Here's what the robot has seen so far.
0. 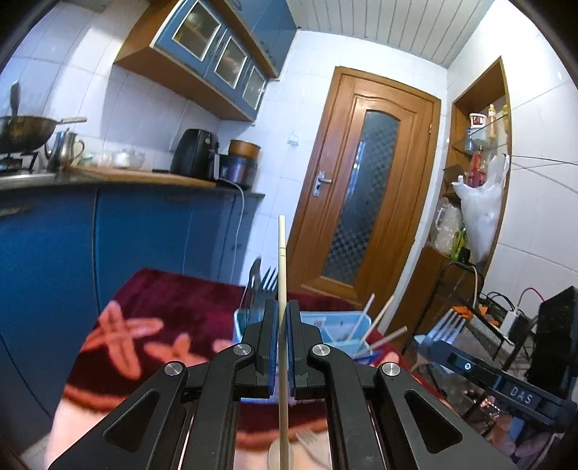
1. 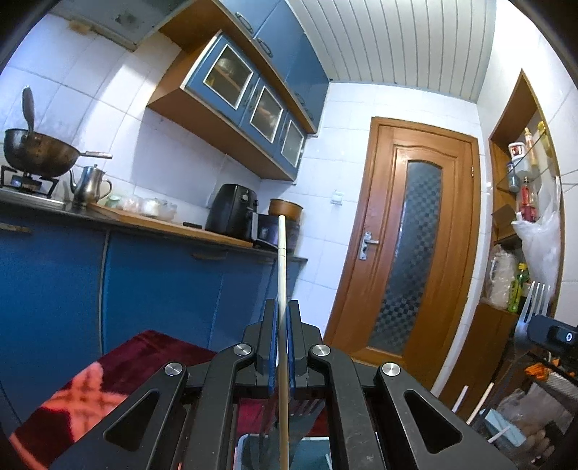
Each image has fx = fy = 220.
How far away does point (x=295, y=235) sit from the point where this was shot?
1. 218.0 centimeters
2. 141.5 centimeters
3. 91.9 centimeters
2
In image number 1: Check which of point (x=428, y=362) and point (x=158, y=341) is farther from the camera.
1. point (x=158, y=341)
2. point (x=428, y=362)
2
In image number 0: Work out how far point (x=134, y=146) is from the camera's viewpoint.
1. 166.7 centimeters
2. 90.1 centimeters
2
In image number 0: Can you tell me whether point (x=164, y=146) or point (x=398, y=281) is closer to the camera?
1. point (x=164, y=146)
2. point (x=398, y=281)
1
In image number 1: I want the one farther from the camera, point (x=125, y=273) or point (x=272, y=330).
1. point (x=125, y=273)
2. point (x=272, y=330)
1
